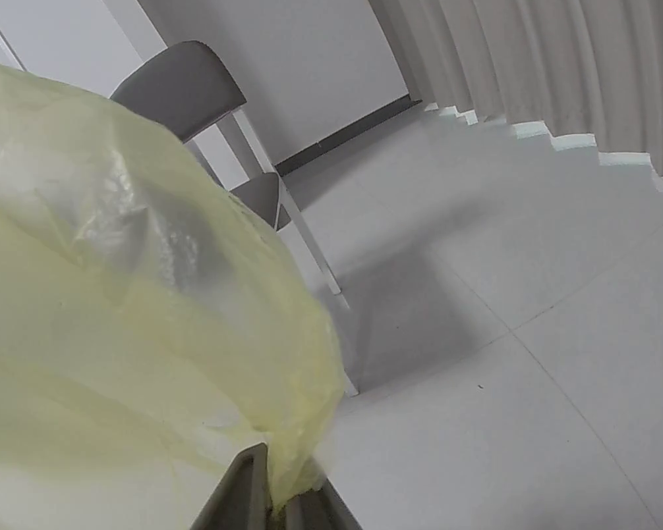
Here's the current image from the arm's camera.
The spot at (5, 26) has a depth from the camera of 1.2 m.
The camera is separated from the spot at (495, 53) by 1.2 m.
Between the spot at (545, 361) and the spot at (36, 30), the one lying at greater depth is the spot at (36, 30).
Looking through the camera, the spot at (87, 31) is about 1.4 m away.
The Euclidean distance from the spot at (447, 434) to the spot at (36, 30) measures 2.7 m.
